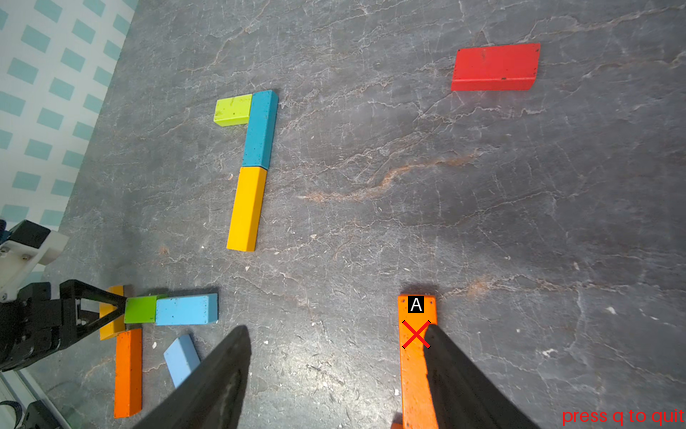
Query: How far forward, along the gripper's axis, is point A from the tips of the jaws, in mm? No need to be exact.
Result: 64mm
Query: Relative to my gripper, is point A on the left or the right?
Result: right
